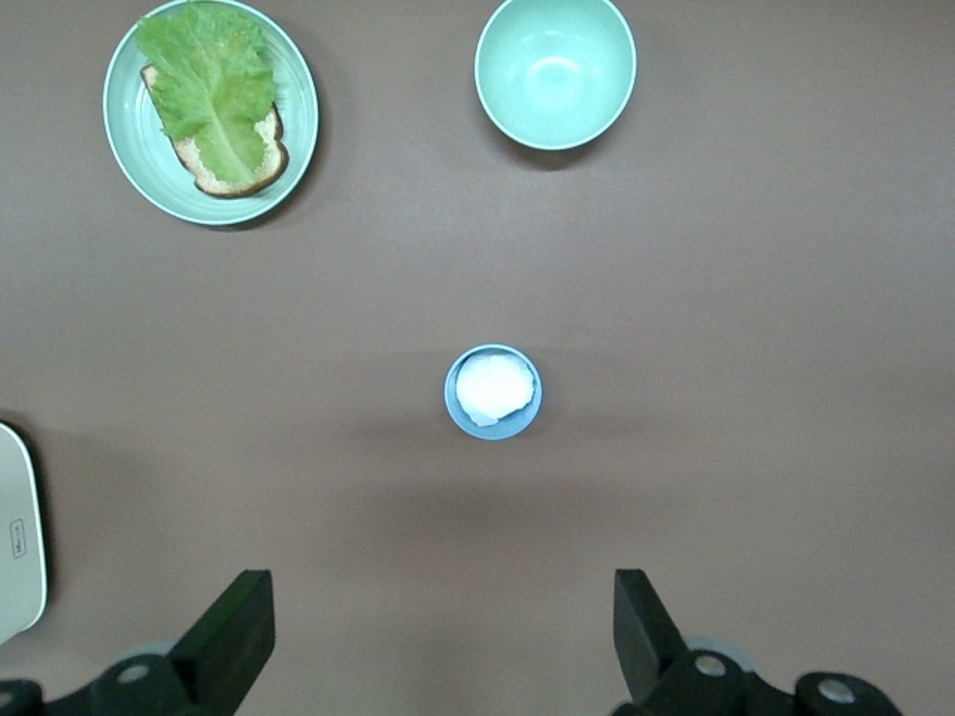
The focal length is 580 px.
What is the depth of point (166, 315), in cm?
57.4
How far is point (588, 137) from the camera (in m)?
0.49
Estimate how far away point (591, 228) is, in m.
0.55
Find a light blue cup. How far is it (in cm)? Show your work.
Position in the image: (555, 60)
Edge pixels: (475, 75), (636, 75)
Span in pixels = 636 - 475 = 161 px
Real span: about 13.7 cm
Distance from the camera = focal length * real span / span in pixels = 580 * 13.7 / 161 = 49.4 cm
